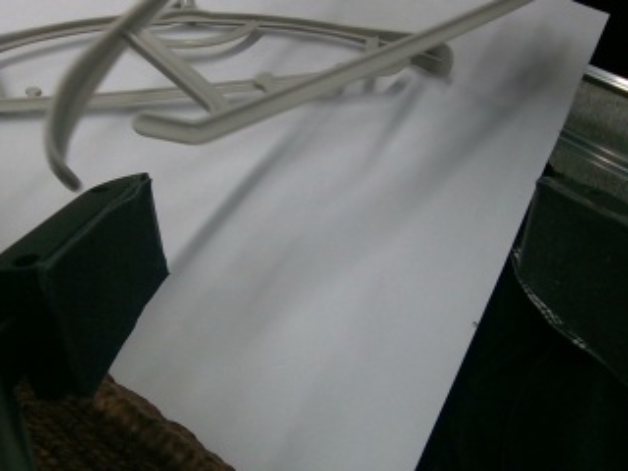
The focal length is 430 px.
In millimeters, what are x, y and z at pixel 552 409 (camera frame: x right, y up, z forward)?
(154, -113, 273)

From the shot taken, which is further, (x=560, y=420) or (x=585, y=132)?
(x=585, y=132)

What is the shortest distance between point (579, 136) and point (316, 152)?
4.348ft

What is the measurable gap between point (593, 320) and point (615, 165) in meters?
1.474

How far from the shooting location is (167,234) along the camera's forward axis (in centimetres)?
26.4

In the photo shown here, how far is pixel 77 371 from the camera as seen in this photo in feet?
0.225

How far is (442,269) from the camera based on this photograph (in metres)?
0.272

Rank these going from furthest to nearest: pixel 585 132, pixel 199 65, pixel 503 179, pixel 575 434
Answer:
pixel 585 132 → pixel 199 65 → pixel 503 179 → pixel 575 434

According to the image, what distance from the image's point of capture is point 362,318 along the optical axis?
9.79 inches

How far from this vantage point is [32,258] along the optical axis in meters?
0.064

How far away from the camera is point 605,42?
1387 mm

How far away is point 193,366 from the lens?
22.5 centimetres

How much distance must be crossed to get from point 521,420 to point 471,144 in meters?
0.202

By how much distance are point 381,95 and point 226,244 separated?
18.4 centimetres

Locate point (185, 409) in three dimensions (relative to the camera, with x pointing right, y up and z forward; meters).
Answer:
(-0.065, -0.088, 0.214)

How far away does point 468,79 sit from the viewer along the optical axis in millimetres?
371

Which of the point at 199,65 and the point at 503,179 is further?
the point at 199,65

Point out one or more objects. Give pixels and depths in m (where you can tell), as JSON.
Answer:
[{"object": "bare sheet", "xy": [314, 295], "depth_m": 0.253}, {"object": "hangers", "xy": [197, 93]}]
